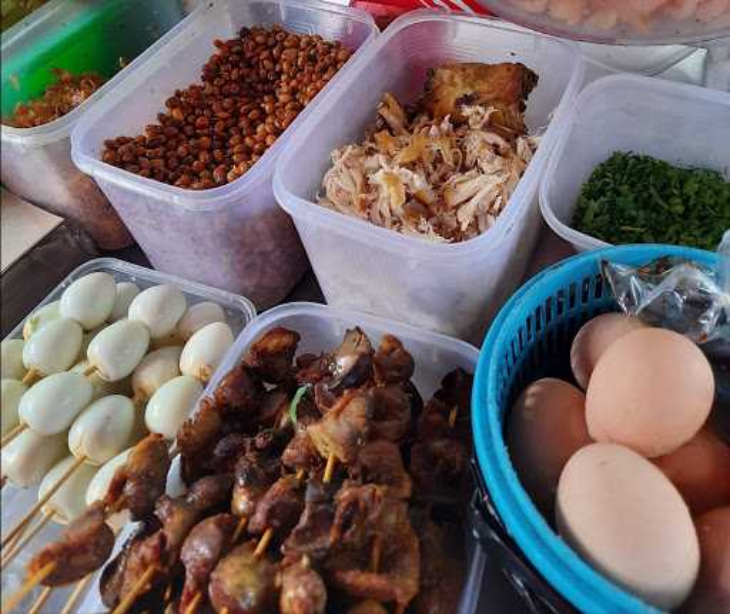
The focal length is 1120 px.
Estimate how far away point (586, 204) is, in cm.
57.3
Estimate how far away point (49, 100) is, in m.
0.58
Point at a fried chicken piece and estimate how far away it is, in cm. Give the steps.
Position in the image: (481, 91)
Endpoints: (425, 89), (529, 94)
Apparent span = √((529 - 425)² + (94 - 89)²) = 104 px
Physical span ≈ 5.5 cm
Distance = focal length · physical span / apparent span = 1120 · 5.5 / 104 = 59.2 cm
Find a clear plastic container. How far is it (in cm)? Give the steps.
Position in the image: (394, 254)
Endpoints: (377, 314), (479, 20)
Apparent span = √((479 - 377)² + (314 - 20)²) = 311 px
Physical span ≈ 15.4 cm
Distance = focal length · physical span / apparent span = 1120 · 15.4 / 311 = 55.5 cm
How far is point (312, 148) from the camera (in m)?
0.57
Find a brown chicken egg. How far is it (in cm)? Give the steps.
Position in the image: (629, 523)
Endpoints: (573, 455), (686, 596)
Apparent span = √((686 - 573)² + (596 - 455)²) = 181 px
Physical span ≈ 6.5 cm
Distance = focal length · physical span / apparent span = 1120 · 6.5 / 181 = 40.2 cm
